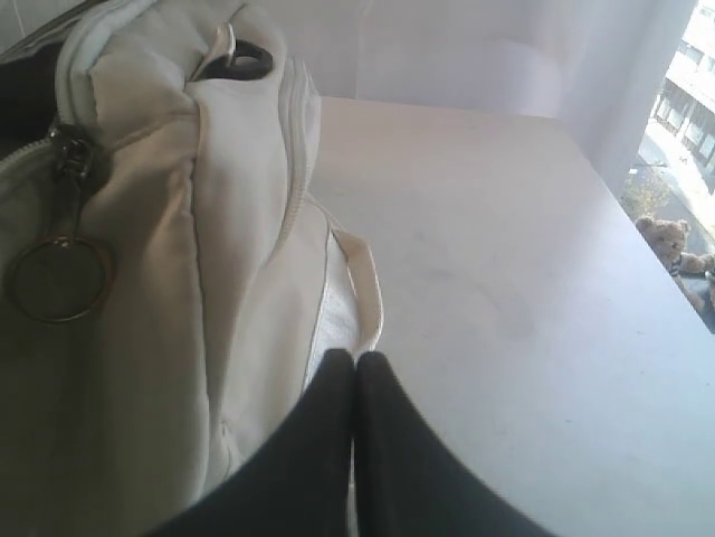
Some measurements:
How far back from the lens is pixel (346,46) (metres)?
0.701 metres.
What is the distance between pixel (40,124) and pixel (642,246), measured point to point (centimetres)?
49.0 centimetres.
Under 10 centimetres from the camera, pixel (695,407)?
No.
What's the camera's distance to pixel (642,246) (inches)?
18.9 inches.
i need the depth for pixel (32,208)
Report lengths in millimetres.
173 millimetres.
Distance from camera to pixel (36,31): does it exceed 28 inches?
No.
